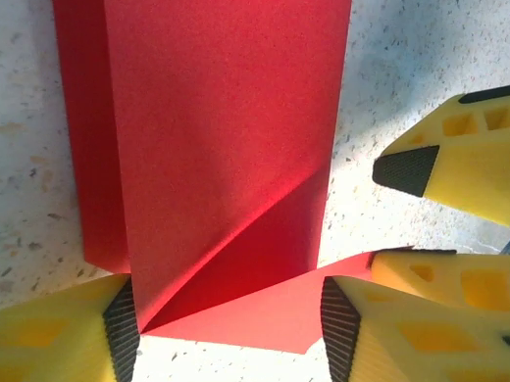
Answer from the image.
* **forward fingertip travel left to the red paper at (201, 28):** 0.014 m.
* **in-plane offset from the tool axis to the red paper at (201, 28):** Left by 0.007 m / up by 0.060 m.
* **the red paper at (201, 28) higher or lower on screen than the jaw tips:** Higher.
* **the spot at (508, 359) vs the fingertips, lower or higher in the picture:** Lower.
